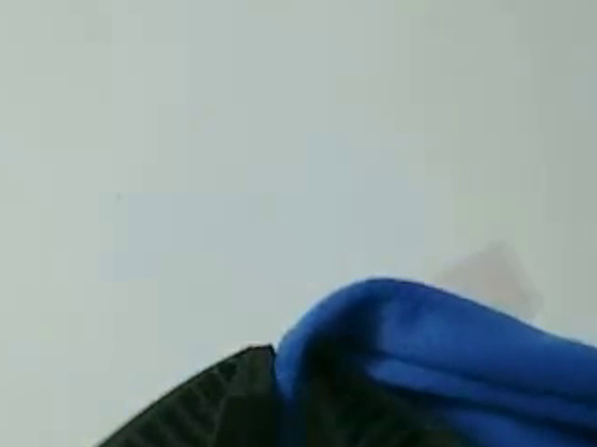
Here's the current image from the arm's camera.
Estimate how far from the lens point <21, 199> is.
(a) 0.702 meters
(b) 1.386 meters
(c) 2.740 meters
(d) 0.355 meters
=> d
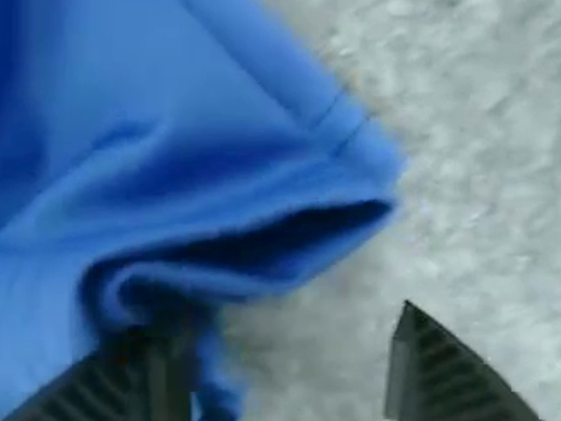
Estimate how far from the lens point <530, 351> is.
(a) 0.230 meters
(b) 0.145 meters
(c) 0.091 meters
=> b
